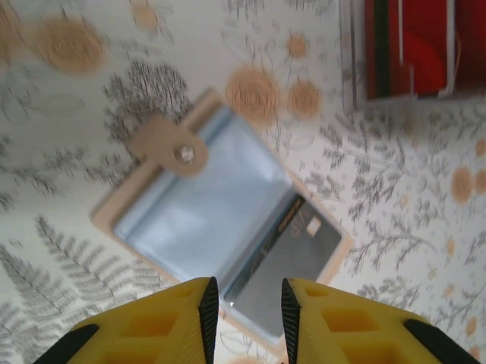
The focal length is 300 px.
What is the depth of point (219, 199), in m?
0.187
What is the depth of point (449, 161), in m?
0.301
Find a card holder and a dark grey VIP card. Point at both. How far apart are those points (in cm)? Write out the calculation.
Card holder: at (233, 219), depth ~ 18.8 cm
Dark grey VIP card: at (299, 246), depth ~ 20.4 cm
Offset in the image plane ~ 4.9 cm
Depth offset = 20.4 - 18.8 = 1.6 cm
Total distance = sqrt(offset in the image plane**2 + depth offset**2) = sqrt(4.9**2 + 1.6**2) = 5.2 cm
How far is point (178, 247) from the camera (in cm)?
16.8
